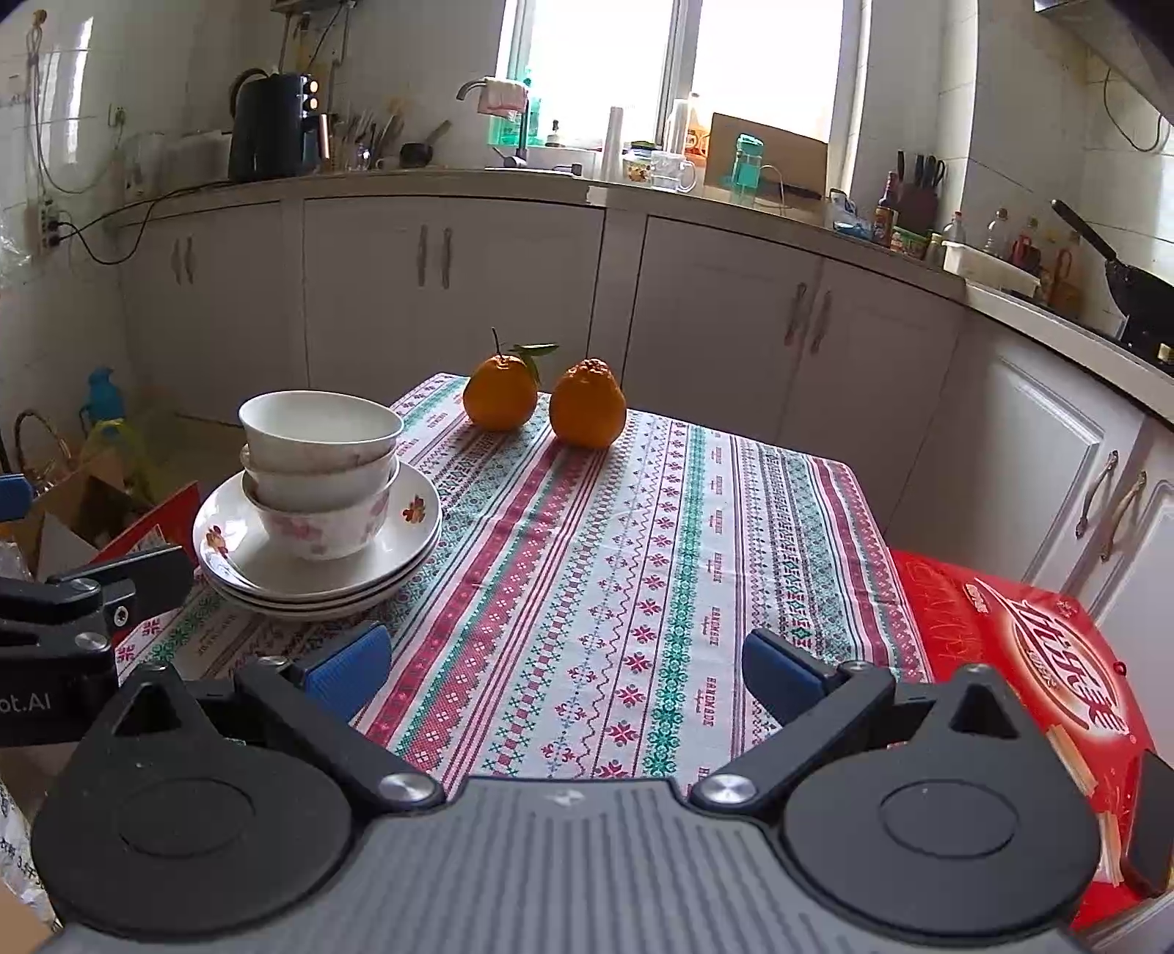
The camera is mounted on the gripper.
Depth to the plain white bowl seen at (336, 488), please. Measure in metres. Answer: Looks like 0.301 metres.
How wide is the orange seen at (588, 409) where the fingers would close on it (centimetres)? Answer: Around 7.7 centimetres across.
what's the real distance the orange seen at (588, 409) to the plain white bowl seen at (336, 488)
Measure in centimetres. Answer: My estimate is 29.9 centimetres.
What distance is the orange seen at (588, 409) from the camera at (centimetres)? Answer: The orange seen at (588, 409) sits about 54.1 centimetres away.
